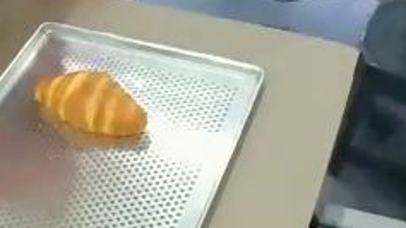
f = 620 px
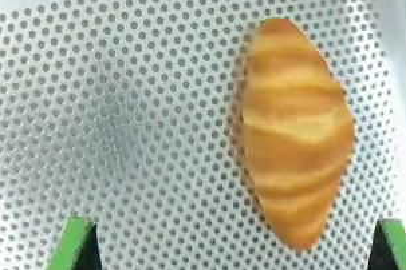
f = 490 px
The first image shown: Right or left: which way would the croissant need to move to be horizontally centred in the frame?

Right.

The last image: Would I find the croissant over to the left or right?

Right.

